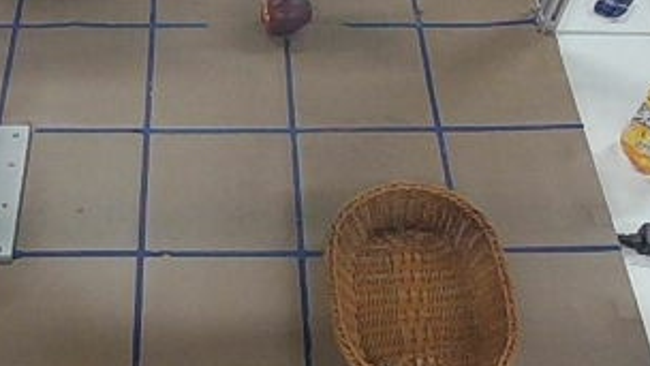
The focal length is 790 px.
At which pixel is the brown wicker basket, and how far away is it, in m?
(424, 292), 1.122 m
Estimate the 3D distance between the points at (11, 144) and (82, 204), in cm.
16.4
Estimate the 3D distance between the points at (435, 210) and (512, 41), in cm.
44.2
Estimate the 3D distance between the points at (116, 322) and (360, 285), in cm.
35.3
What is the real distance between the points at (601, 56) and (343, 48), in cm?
50.7
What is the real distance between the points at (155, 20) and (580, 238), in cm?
81.6
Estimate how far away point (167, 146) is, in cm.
128.7
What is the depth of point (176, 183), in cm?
124.8
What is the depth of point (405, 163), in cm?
126.3
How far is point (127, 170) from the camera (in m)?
1.261
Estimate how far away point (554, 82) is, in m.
1.347
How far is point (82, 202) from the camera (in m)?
1.232
